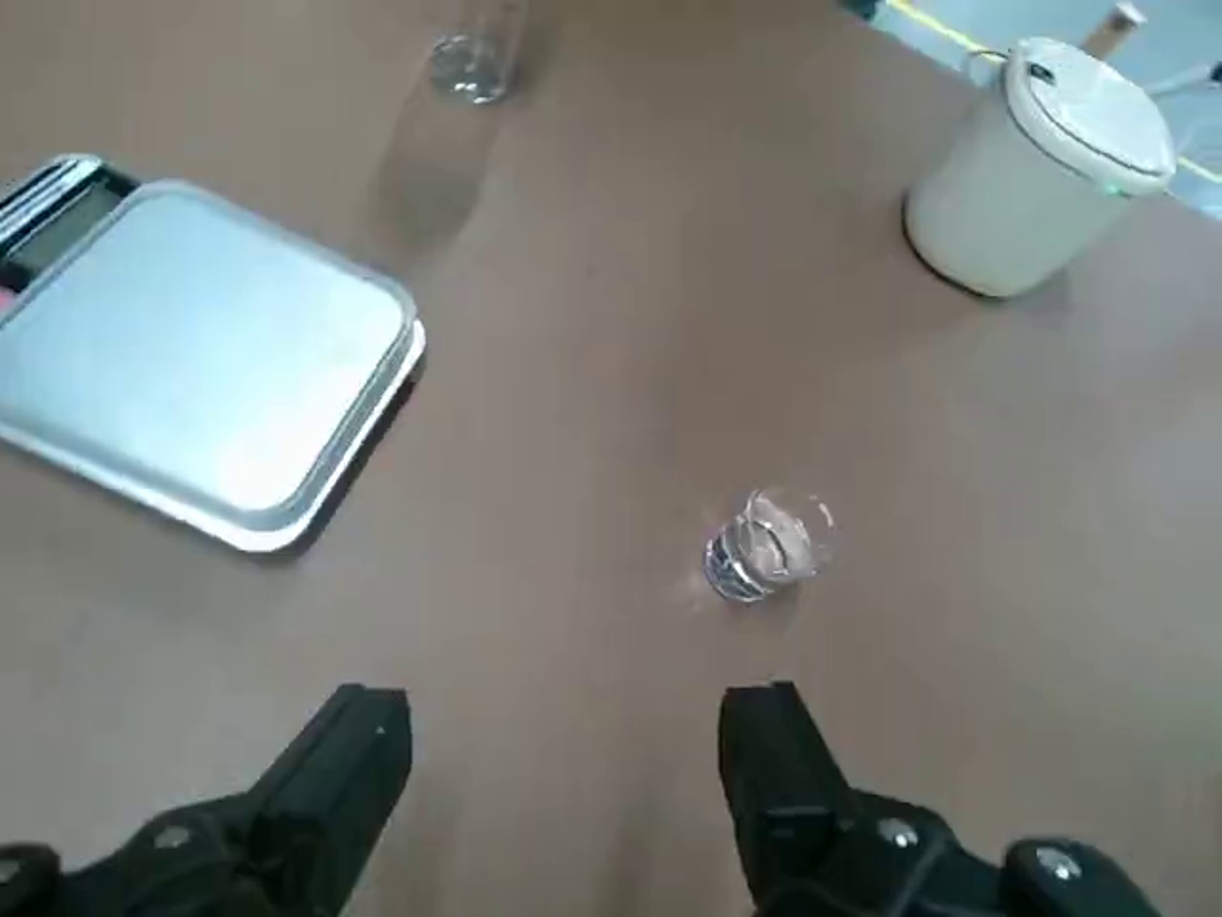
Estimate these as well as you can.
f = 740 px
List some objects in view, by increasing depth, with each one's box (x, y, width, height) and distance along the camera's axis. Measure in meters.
- silver digital scale: [0, 157, 426, 397]; 0.330 m
- small clear glass: [705, 487, 131, 117]; 0.376 m
- white lidded canister: [905, 38, 271, 260]; 0.478 m
- small clear glass: [430, 0, 97, 105]; 0.487 m

